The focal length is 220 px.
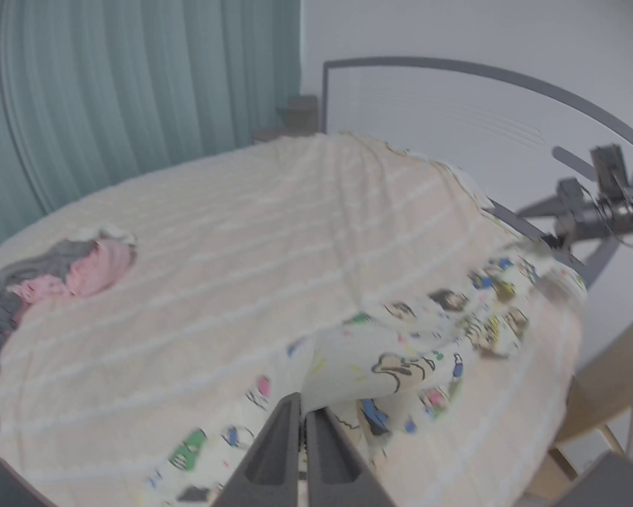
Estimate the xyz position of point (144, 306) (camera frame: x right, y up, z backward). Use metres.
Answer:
(-0.282, -0.080, -0.296)

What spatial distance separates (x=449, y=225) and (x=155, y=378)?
1.987 feet

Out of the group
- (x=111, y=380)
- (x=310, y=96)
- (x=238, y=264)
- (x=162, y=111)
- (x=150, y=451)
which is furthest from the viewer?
(x=310, y=96)

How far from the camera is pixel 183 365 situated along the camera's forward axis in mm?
227

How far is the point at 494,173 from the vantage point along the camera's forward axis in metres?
0.62

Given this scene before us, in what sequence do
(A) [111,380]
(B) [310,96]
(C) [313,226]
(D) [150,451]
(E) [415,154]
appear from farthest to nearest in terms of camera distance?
(B) [310,96] > (E) [415,154] > (C) [313,226] > (A) [111,380] > (D) [150,451]

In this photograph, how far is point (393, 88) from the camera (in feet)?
2.73

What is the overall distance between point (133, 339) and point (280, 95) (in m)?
1.67

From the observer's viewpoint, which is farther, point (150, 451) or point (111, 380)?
point (111, 380)

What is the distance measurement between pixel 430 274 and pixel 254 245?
33.4 cm

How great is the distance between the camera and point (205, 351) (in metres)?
0.25

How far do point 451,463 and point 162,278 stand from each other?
504mm

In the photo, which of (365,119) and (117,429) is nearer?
(117,429)

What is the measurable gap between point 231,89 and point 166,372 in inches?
60.09

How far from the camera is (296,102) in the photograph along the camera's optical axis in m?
1.34

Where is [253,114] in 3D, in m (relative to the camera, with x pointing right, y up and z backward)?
(-0.409, 0.954, -1.358)

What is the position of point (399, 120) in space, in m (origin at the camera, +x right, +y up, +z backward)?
(0.360, 0.576, -0.869)

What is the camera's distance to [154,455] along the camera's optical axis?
0.453 feet

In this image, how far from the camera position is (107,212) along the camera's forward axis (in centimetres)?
56.8

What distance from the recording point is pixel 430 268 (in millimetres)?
390

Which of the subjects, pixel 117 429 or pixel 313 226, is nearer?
pixel 117 429

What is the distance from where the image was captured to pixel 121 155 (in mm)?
920

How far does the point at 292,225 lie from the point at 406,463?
0.45m
